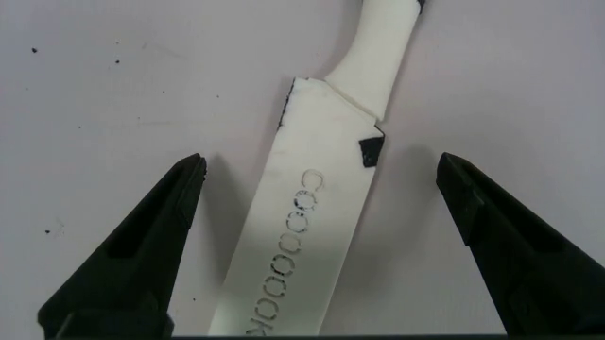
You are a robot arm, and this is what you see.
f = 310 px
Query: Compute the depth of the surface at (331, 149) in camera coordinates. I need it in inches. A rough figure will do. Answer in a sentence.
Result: The distance from the camera to the surface at (331, 149) is 5 in.
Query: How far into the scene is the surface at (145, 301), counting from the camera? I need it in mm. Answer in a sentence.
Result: The estimated depth of the surface at (145, 301) from the camera is 74 mm.
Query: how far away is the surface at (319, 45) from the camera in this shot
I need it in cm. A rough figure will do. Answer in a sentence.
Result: The surface at (319, 45) is at a depth of 13 cm.
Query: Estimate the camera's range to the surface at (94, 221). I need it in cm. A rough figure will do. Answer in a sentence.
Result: Looking through the camera, the surface at (94, 221) is about 14 cm away.
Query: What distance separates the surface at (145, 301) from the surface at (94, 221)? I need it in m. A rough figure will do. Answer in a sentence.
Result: The actual distance between the surface at (145, 301) and the surface at (94, 221) is close to 0.08 m.
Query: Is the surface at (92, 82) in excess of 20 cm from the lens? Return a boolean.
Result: false
